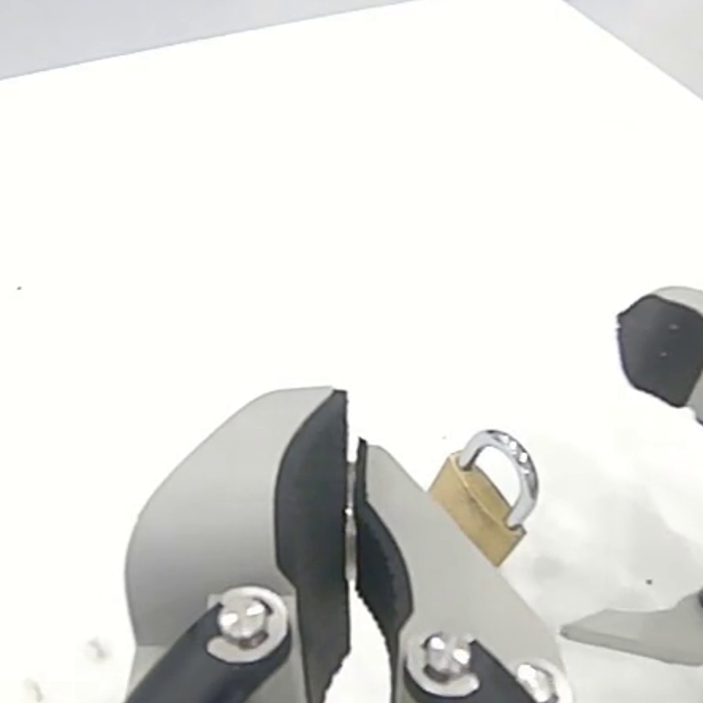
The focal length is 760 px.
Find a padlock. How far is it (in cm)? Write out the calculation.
Pixel: (488, 497)
Edges: (459, 451), (524, 524)
Apparent size = √((524 − 459)² + (524 − 451)²) = 98 px
True size ≈ 3.9 cm
Distance from the camera = focal length × true size / apparent size = 760 × 3.9 / 98 = 30.2 cm
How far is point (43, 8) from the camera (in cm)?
149.8
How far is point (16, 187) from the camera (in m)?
0.381
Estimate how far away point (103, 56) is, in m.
1.467
